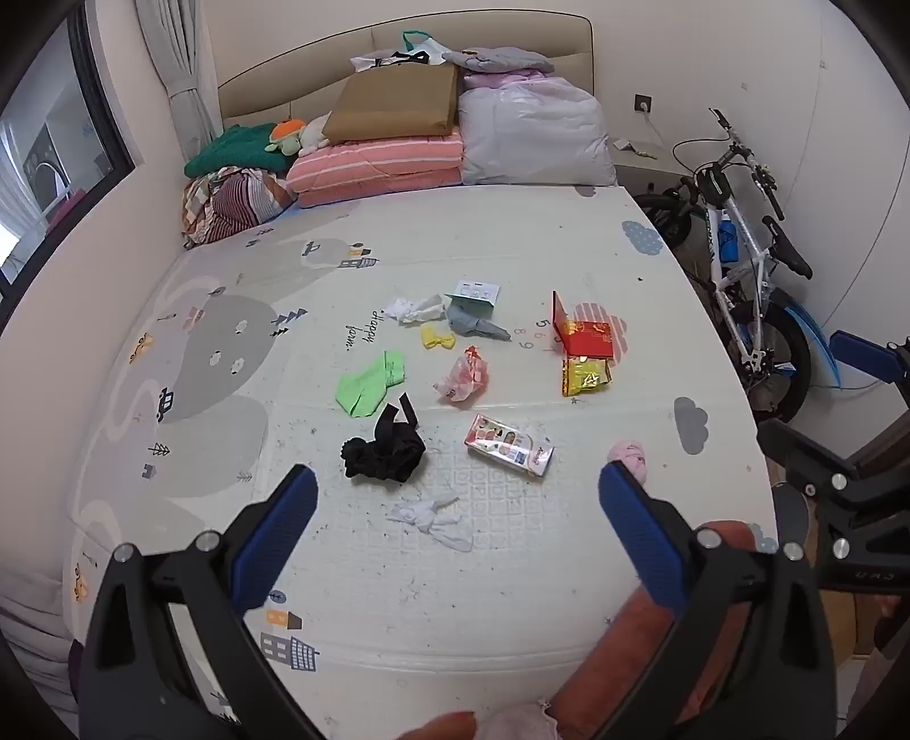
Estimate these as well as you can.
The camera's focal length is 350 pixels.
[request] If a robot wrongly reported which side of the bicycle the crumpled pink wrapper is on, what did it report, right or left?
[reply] right
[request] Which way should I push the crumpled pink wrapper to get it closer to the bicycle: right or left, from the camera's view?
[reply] right
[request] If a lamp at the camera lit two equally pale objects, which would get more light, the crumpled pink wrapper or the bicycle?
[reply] the crumpled pink wrapper
